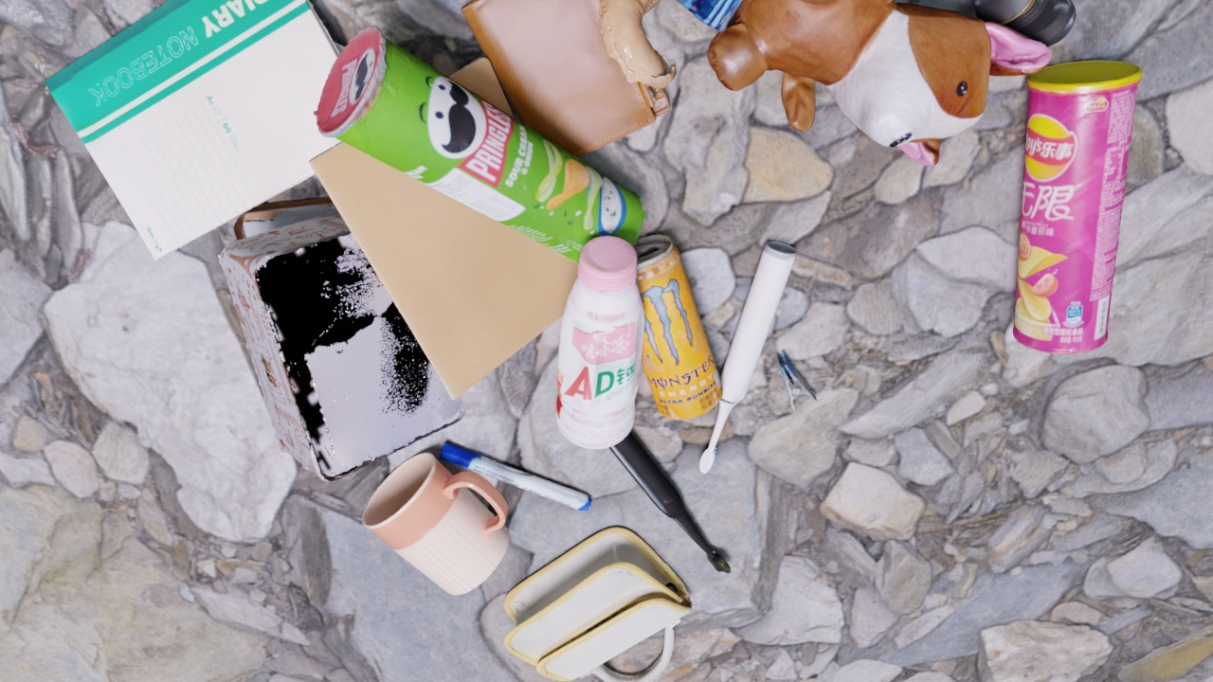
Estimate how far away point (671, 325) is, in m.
0.675
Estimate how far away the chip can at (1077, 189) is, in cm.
65.6
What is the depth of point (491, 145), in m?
0.555
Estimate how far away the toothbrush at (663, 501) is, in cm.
80.0
